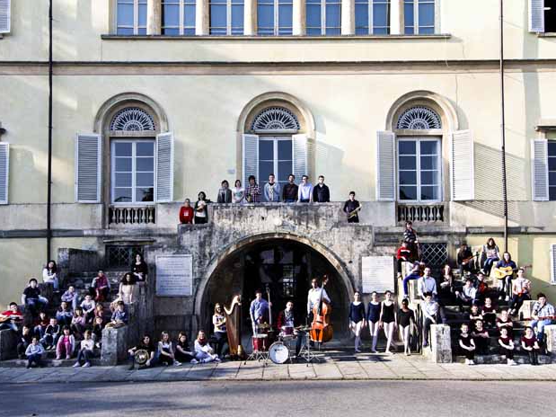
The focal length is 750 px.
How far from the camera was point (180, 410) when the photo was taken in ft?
41.2

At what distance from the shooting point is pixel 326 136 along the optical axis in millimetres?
23807

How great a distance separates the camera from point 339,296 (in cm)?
2356

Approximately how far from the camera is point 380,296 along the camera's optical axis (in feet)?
68.3

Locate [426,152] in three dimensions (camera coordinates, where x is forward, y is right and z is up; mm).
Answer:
(24215, 4780, 1811)

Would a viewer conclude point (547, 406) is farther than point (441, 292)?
No

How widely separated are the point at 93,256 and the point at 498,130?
522 inches

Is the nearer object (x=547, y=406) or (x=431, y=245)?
(x=547, y=406)

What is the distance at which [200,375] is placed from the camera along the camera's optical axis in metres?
16.5

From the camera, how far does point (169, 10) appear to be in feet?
80.3

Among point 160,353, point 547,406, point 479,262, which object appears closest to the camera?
point 547,406

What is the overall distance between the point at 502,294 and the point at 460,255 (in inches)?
86.3

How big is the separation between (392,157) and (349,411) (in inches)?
495

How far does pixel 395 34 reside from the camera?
24.1 m

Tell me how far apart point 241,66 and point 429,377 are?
12.2m

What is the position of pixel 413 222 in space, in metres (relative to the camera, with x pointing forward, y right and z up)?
(23.58, 4.26, -0.44)

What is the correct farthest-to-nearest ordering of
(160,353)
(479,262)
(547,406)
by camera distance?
(479,262) > (160,353) > (547,406)

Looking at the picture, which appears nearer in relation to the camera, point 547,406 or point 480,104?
point 547,406

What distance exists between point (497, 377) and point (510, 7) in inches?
519

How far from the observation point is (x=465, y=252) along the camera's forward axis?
2241cm

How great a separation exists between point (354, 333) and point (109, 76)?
37.0 feet

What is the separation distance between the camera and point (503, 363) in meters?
18.0

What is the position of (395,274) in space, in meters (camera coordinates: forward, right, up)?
(20.97, 3.29, -1.85)
